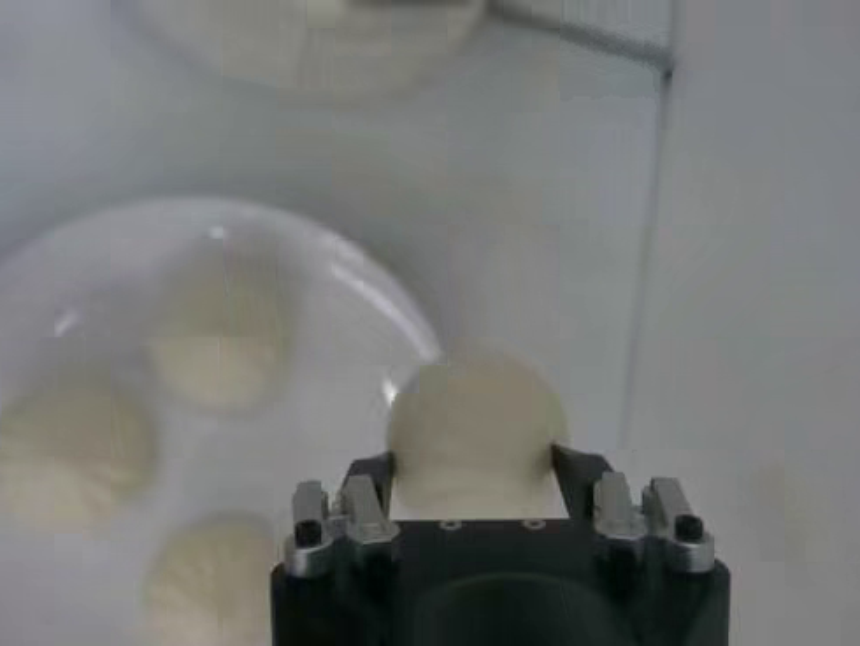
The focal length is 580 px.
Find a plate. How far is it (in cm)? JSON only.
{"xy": [4, 587], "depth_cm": 31.2}
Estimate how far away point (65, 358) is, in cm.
32.7
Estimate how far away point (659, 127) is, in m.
0.513
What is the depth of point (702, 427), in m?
0.527
